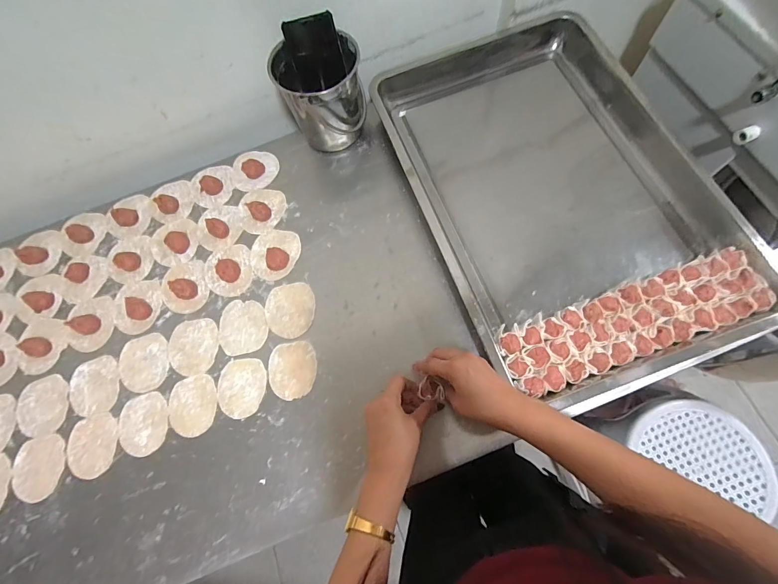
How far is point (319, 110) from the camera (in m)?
0.524
